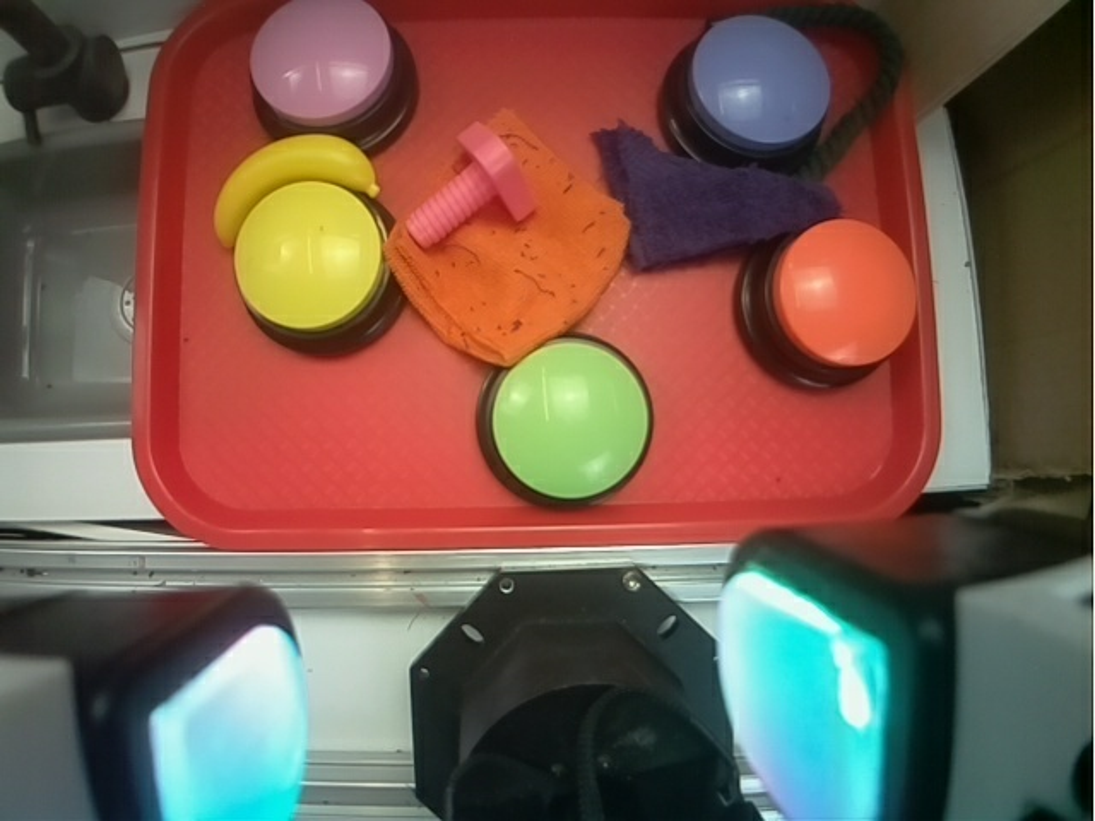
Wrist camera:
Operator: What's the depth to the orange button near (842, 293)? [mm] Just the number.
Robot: 257
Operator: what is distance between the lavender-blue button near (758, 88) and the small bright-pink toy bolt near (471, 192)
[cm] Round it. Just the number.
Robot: 15
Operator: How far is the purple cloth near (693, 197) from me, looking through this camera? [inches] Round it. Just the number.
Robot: 11
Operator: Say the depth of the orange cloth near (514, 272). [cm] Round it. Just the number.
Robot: 27
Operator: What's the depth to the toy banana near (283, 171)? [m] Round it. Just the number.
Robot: 0.26
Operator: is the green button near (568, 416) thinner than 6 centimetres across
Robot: No.
